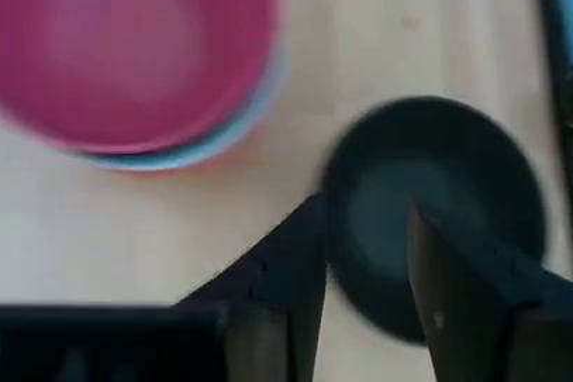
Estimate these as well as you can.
fingertip distance (the light blue bowl at (187,155)) - 163 mm.
the black bowl at (424,150) side relative to gripper (left/right) - Right.
